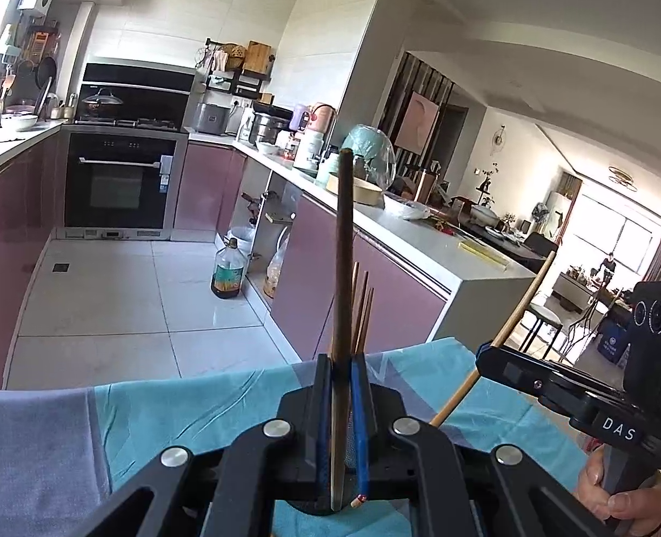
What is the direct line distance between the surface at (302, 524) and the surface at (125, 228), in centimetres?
226.1 cm

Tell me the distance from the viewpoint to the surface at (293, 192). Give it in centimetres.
152.1 cm

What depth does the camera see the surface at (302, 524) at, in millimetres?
238 mm

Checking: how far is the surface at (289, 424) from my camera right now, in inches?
3.1 in

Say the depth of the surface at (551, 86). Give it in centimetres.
229.8 cm

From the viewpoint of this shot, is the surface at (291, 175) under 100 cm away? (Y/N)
N

